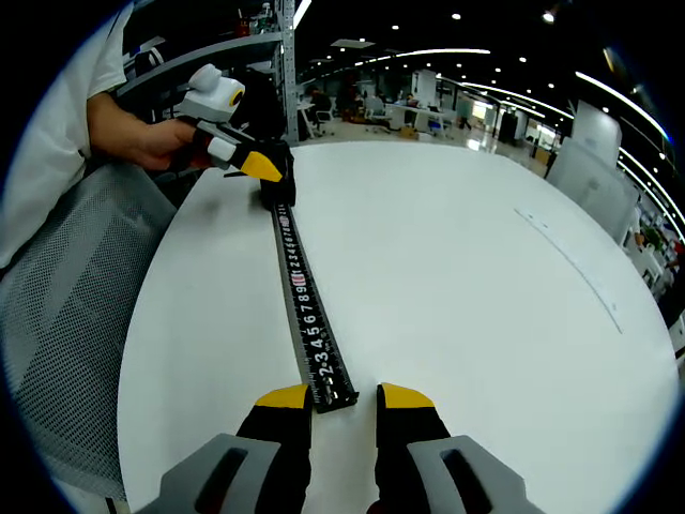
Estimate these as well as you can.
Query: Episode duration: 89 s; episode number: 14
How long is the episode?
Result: 89 s
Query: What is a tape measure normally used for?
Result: Measuring lengths
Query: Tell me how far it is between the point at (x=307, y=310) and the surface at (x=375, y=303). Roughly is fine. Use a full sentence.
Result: The direct distance between the point at (x=307, y=310) and the surface at (x=375, y=303) works out to 5 cm.
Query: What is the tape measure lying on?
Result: A white tabletop
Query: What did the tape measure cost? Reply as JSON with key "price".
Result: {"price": "can't tell from the photo"}
